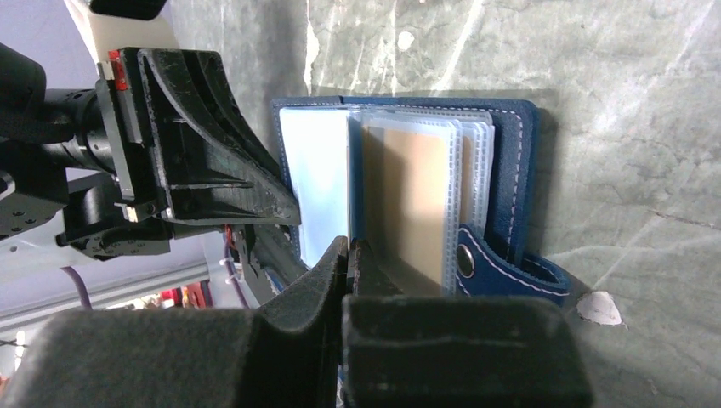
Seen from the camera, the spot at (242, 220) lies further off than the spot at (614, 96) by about 14.3cm.
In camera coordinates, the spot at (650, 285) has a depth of 8.2cm.
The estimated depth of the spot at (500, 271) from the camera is 10.2cm.
